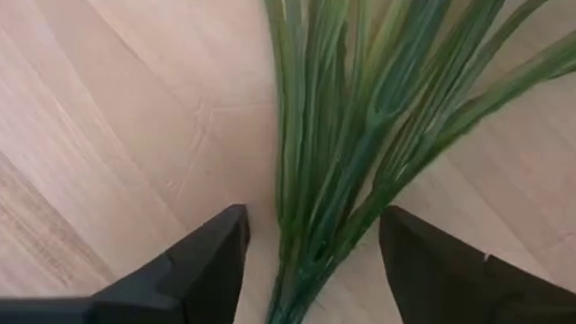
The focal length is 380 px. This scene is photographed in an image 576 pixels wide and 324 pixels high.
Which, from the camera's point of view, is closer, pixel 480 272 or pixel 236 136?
pixel 480 272

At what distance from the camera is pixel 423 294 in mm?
79

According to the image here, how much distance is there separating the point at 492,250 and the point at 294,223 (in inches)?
2.26

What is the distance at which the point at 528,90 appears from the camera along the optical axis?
105 millimetres

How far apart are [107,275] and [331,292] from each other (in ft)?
0.204

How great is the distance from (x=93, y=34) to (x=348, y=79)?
68 millimetres

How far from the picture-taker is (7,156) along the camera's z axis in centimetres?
9.9

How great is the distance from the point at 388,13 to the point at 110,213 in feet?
0.299

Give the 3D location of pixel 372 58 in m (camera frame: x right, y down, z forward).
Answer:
(0.022, -0.027, 0.099)

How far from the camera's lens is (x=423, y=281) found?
7.9 centimetres

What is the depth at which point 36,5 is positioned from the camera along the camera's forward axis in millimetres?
96

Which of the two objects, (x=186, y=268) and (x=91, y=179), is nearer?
(x=186, y=268)

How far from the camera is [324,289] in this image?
10.7cm

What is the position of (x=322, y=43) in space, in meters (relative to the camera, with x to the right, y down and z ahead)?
(0.009, -0.031, 0.099)

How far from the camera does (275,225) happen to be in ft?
0.345

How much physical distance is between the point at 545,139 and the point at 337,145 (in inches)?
2.35

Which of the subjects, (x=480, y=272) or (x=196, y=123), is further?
(x=196, y=123)

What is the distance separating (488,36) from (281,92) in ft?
0.187

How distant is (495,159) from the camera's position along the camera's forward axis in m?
0.107

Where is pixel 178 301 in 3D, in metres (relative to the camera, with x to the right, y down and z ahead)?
(-0.016, 0.021, 0.056)

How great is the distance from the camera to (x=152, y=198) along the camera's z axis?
10.2 centimetres
